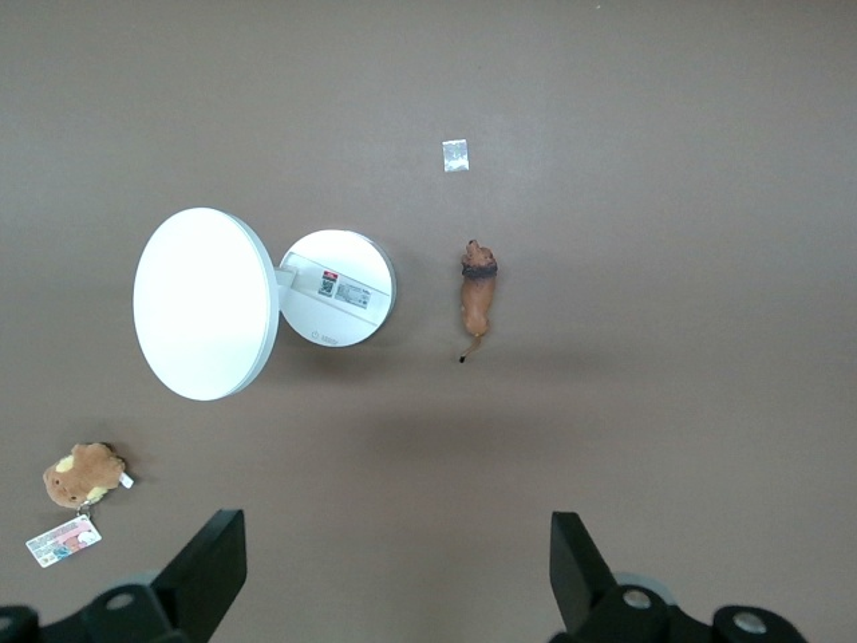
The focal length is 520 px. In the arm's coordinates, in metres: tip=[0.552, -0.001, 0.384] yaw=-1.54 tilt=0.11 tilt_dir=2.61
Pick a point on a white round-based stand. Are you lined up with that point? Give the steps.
White round-based stand: at (212, 295)
Spot straight below the gripper: (445, 318)
Error right in the image ≈ -0.131 m
Error up in the image ≈ 0.055 m
Image right, in the arm's axes = (cos(yaw), sin(yaw)) = (cos(-1.54), sin(-1.54)) = (0.031, -1.000)
Image up, in the arm's axes = (-sin(yaw), cos(yaw)) = (1.000, 0.031)
Move = error right * image right + error up * image up = -0.131 * (0.031, -1.000) + 0.055 * (1.000, 0.031) = (0.051, 0.133) m
Goal = tip + move = (0.552, -0.001) + (0.051, 0.133) = (0.603, 0.132) m
Length of the move = sqrt(0.051^2 + 0.133^2) = 0.142 m
Lined up (within 0.02 m)? 0.142 >= 0.02, so no
